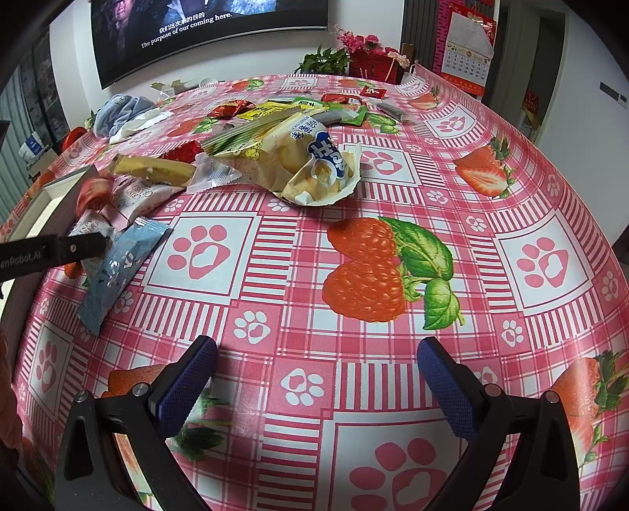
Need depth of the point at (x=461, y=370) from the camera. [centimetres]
7.6cm
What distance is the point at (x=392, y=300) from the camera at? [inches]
5.1in
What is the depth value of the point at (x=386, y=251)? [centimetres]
14.7cm
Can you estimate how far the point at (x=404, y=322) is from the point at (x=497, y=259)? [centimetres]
9.6cm
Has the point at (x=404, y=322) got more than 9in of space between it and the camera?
no
